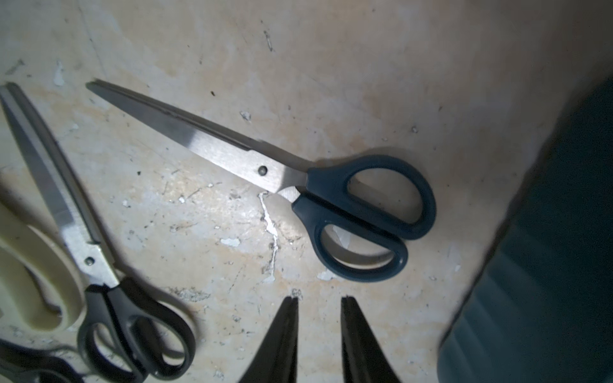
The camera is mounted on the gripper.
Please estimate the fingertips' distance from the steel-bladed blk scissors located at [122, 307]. 11.7 cm
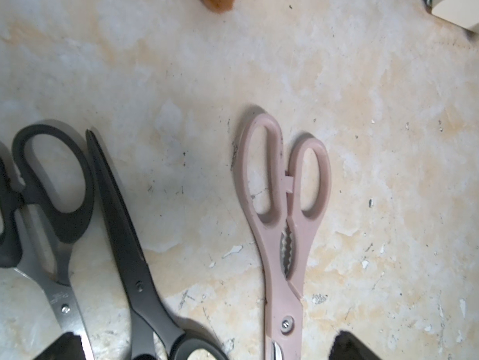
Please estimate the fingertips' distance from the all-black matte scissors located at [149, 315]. 5.1 cm
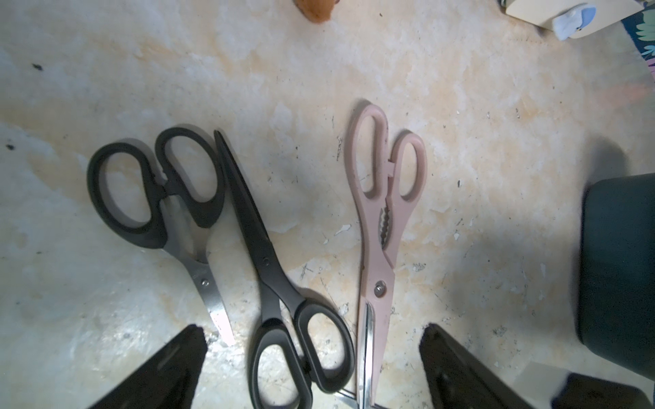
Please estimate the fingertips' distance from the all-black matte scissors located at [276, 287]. 5.1 cm
